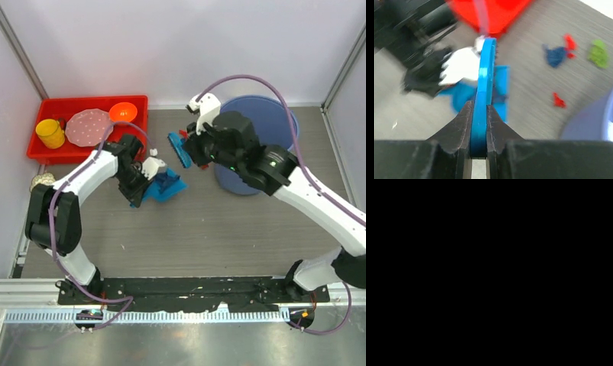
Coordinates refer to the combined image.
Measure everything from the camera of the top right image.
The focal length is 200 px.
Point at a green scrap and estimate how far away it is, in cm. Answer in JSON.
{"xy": [598, 53], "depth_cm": 49.3}
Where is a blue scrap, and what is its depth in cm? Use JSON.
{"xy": [554, 55], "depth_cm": 50.3}
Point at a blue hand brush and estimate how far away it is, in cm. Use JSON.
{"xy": [485, 70], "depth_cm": 15.6}
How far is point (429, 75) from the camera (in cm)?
33.0
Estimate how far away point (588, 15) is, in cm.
55.4
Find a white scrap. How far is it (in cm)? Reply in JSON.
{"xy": [458, 65], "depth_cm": 32.1}
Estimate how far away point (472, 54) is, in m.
0.320
